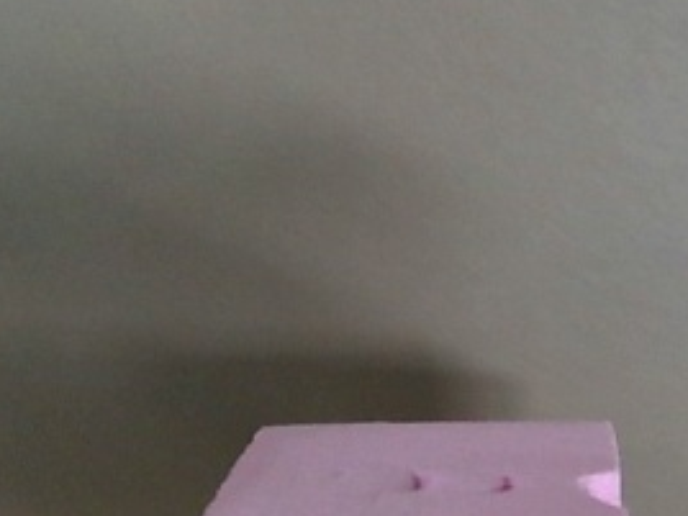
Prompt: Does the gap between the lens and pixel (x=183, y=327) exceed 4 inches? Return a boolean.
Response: true

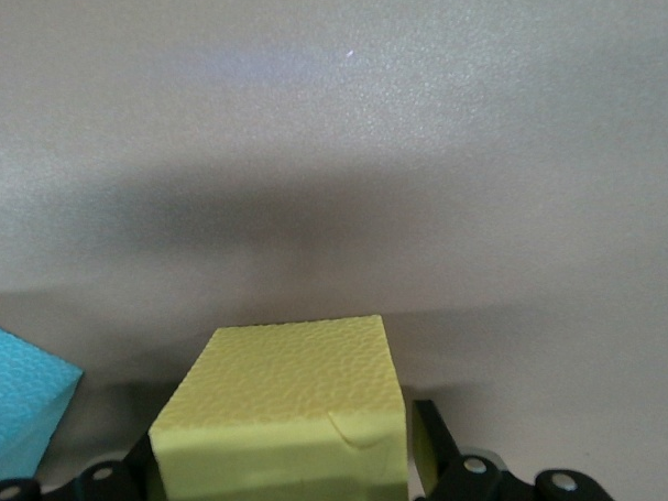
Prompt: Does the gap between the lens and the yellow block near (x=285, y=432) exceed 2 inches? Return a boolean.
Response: true

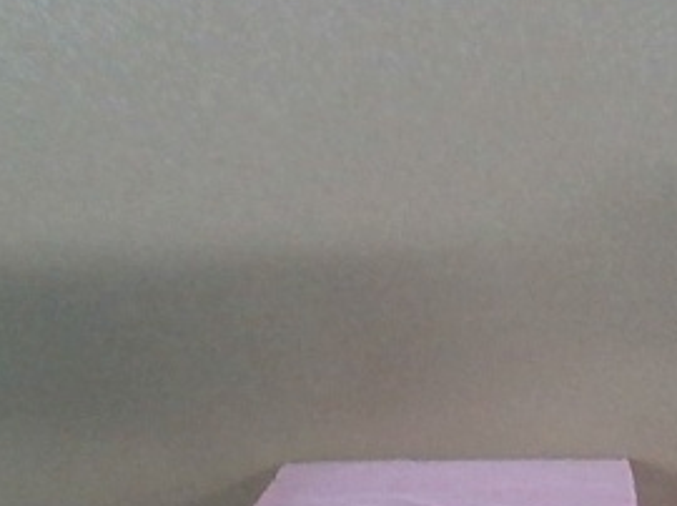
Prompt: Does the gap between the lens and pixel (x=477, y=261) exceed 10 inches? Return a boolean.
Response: false

